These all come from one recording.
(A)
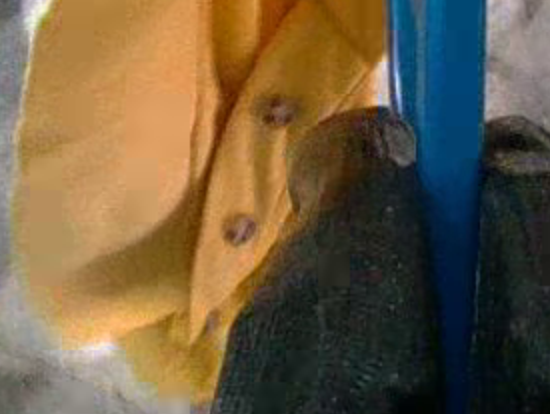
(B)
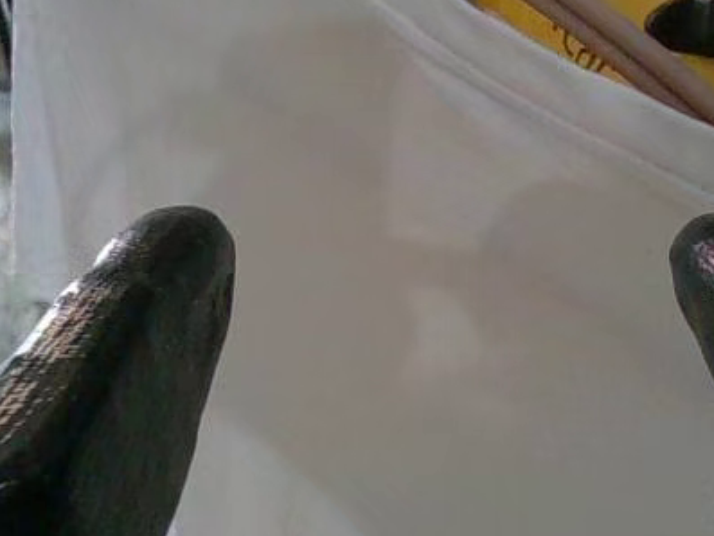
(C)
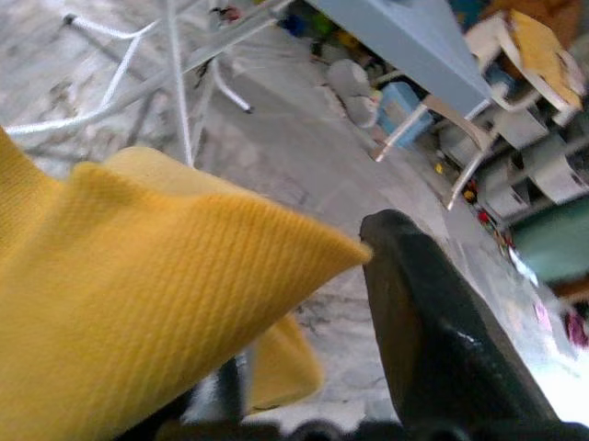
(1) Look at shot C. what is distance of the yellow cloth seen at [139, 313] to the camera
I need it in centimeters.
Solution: roughly 6.9 centimeters
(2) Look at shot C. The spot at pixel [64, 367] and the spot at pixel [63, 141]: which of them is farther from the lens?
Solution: the spot at pixel [63, 141]
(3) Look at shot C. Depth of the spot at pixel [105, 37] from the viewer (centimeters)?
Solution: roughly 108.3 centimeters
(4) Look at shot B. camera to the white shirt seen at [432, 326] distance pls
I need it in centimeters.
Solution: roughly 19.7 centimeters
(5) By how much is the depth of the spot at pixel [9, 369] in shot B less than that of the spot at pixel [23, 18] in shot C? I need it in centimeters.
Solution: 88.8 centimeters
